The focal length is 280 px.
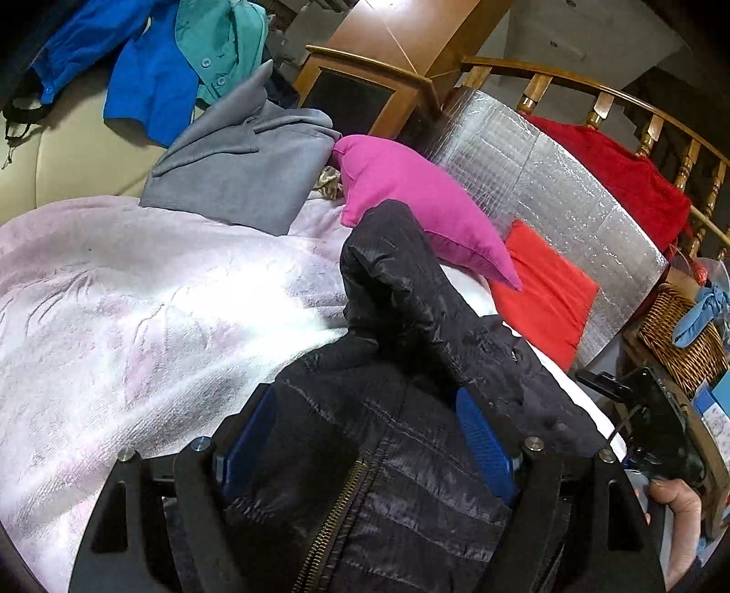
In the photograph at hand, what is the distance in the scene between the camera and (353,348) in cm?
22.2

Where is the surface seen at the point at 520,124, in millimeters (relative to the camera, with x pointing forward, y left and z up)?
(652, -502, 610)

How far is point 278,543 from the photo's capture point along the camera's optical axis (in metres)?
0.095

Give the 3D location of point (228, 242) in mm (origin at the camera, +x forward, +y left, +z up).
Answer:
(327, 178, 91)

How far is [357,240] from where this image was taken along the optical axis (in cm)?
17.9

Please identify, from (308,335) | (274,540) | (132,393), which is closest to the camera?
(274,540)

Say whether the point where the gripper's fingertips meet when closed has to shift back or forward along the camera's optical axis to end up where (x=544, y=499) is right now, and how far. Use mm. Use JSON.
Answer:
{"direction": "back", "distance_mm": 83}

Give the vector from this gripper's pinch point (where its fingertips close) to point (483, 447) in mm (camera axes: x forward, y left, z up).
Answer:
(-47, -41, -12)

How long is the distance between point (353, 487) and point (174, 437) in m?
0.113

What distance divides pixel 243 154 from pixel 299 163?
0.343 feet

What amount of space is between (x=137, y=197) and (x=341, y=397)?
40.3 cm

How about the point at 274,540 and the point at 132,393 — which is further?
the point at 132,393

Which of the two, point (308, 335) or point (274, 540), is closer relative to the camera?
point (274, 540)

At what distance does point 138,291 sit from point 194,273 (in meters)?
0.067

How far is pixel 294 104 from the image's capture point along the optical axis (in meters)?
0.549

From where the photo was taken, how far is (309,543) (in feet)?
0.331

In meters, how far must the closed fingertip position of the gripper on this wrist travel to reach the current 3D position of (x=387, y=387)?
0.094

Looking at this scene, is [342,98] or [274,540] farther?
[342,98]

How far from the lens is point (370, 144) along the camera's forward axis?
0.437 metres

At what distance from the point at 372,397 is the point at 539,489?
0.513ft

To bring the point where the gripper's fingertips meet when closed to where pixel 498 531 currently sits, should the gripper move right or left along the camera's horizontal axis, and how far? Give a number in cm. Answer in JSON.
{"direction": "right", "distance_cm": 9.9}

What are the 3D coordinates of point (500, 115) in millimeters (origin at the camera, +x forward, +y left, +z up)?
(665, -440, 642)

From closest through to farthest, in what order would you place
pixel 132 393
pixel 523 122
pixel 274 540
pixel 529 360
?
pixel 274 540
pixel 132 393
pixel 529 360
pixel 523 122

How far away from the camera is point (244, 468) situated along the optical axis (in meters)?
0.071

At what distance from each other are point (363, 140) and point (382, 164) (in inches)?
4.41

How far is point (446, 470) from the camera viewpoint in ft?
0.582

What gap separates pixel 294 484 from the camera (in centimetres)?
12.4
